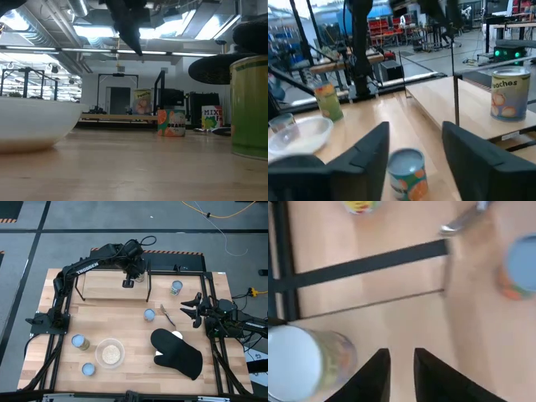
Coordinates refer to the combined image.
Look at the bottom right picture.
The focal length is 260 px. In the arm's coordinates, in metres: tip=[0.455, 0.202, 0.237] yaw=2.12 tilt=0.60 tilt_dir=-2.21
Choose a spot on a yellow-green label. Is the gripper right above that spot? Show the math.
Yellow-green label: pixel (333, 360)
Where the gripper would land: (430, 363)
Gap right in the image ≈ -0.082 m
Gap up in the image ≈ 0.001 m
Image right, in the arm's axes = (cos(yaw), sin(yaw)) = (cos(2.12), sin(2.12)) = (-0.522, 0.853)
Image up, in the arm's axes = (-sin(yaw), cos(yaw)) = (-0.853, -0.522)
Move = gap right * image right + gap up * image up = -0.082 * (-0.522, 0.853) + 0.001 * (-0.853, -0.522) = (0.042, -0.070) m
Target = tip + move = (0.455, 0.202) + (0.042, -0.070) = (0.497, 0.132) m
Distance to move = sqrt(0.042^2 + (-0.070)^2) = 0.082 m
Lined up (within 0.02 m)? 0.082 >= 0.02, so no
